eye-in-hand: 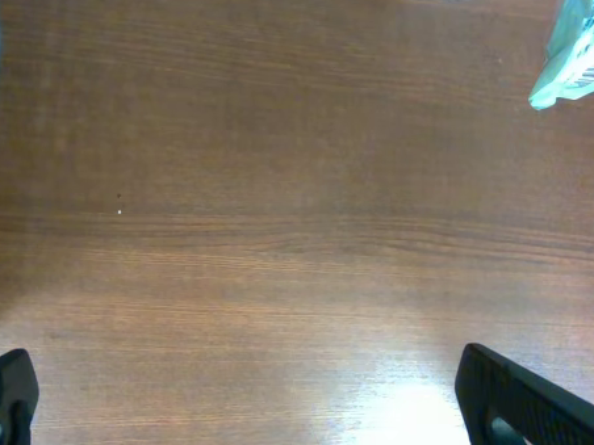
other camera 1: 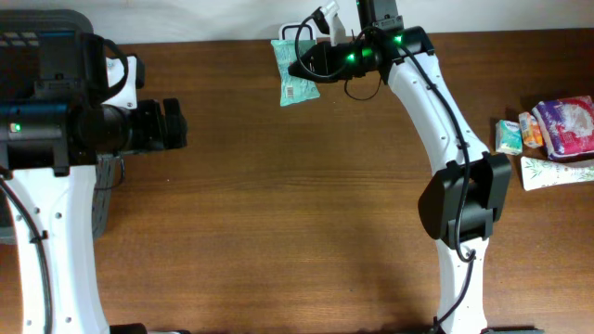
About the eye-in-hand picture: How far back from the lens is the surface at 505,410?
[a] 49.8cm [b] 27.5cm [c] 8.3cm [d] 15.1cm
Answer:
c
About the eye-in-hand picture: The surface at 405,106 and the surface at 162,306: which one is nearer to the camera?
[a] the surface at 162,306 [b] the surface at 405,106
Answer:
a
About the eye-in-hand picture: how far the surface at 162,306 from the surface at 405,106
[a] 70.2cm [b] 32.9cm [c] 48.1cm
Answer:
b
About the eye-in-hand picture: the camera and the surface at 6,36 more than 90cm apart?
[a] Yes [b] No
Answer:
b
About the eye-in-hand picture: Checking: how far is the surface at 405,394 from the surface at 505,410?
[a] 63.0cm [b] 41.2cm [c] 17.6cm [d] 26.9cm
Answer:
b
